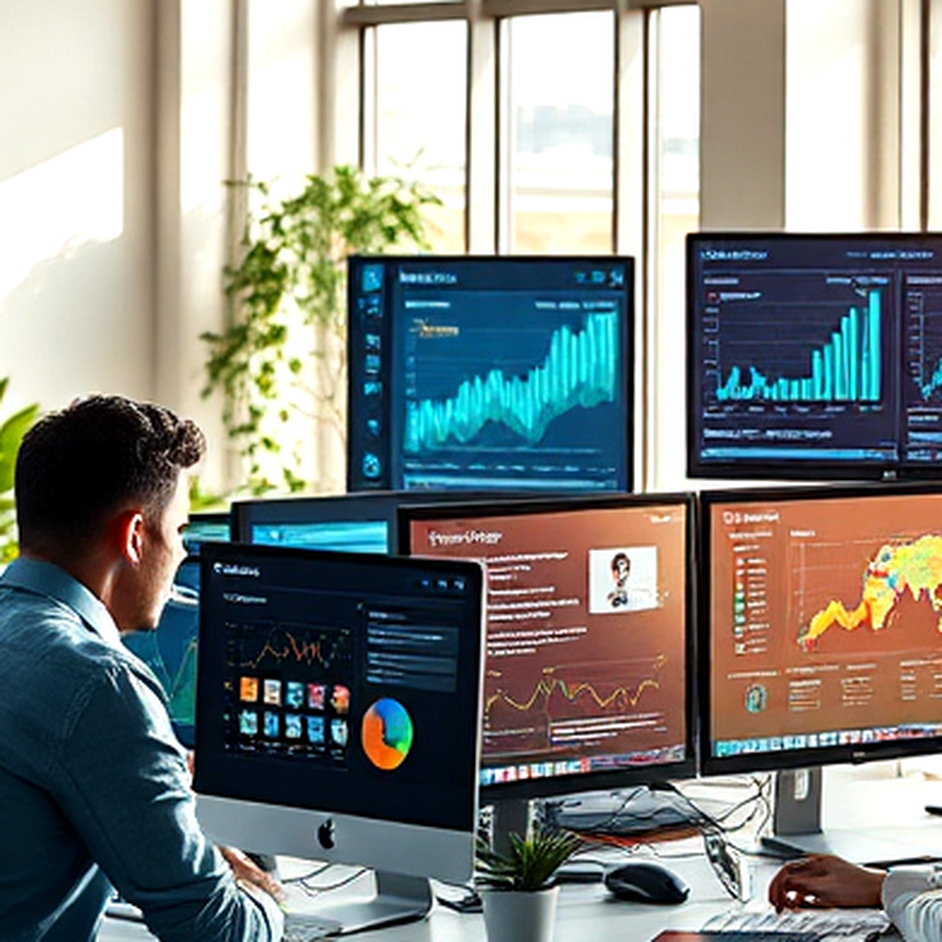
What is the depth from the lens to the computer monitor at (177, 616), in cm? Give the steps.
Edges: (226, 513), (186, 747)
True size parallel to the image plane: about 36.1 cm
Apparent size = sqrt((226 - 186)^2 + (747 - 513)^2) = 237 px
Focal length: about 2890 px
Distance from the camera = focal length * true size / apparent size = 2890 * 36.1 / 237 = 440.2 cm
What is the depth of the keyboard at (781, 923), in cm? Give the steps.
Edges: (706, 919), (891, 924)
True size parallel to the image plane: about 23.1 cm
Apparent size = sqrt((891 - 706)^2 + (924 - 919)^2) = 185 px
Distance from the camera = focal length * true size / apparent size = 2890 * 23.1 / 185 = 360.9 cm
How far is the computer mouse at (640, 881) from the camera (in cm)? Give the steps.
Edges: (602, 877), (688, 888)
True size parallel to the image plane: about 11.6 cm
Apparent size = sqrt((688 - 602)^2 + (888 - 877)^2) = 87 px
Distance from the camera = focal length * true size / apparent size = 2890 * 11.6 / 87 = 385.3 cm
